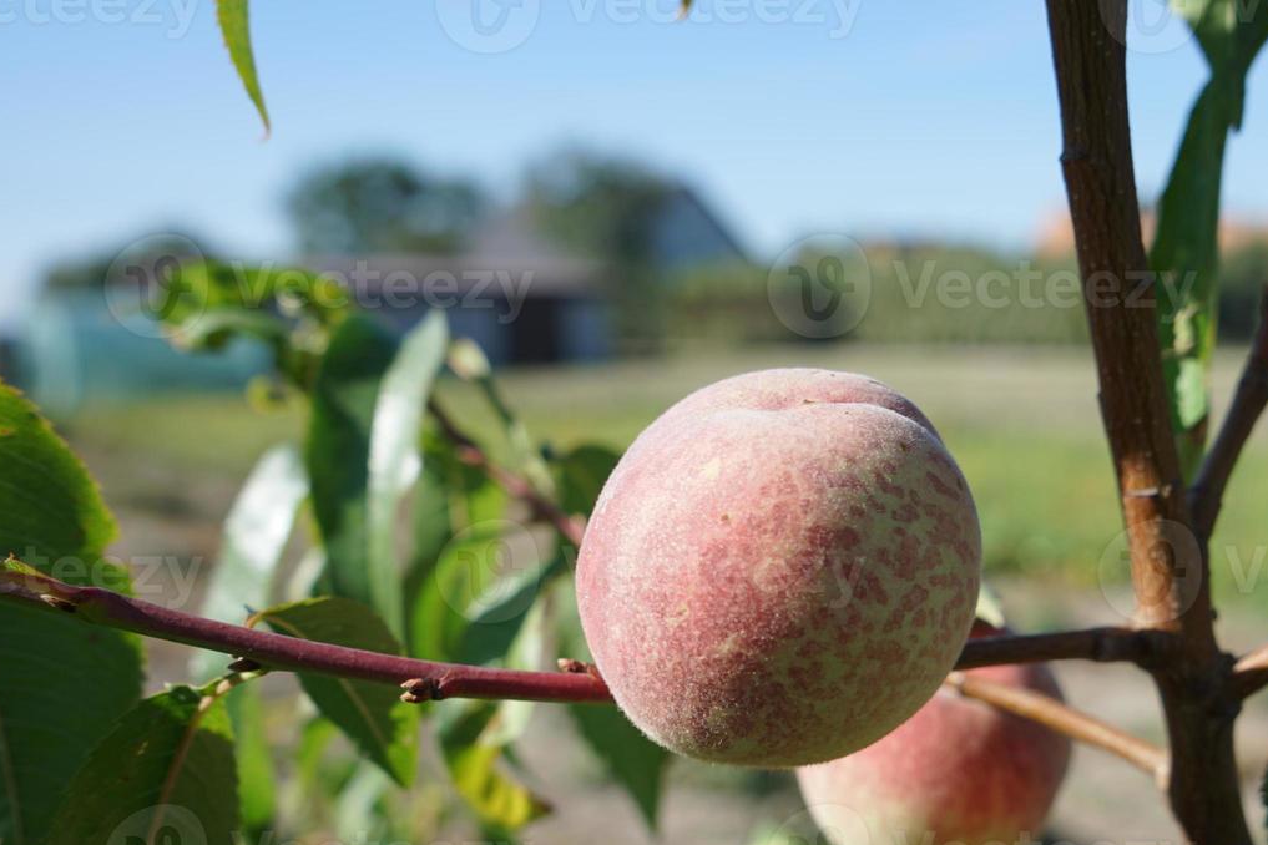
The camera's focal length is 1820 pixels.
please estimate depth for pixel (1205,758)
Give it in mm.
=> 351
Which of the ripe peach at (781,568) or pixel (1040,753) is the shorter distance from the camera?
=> ripe peach at (781,568)
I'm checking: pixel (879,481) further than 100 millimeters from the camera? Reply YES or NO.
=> YES
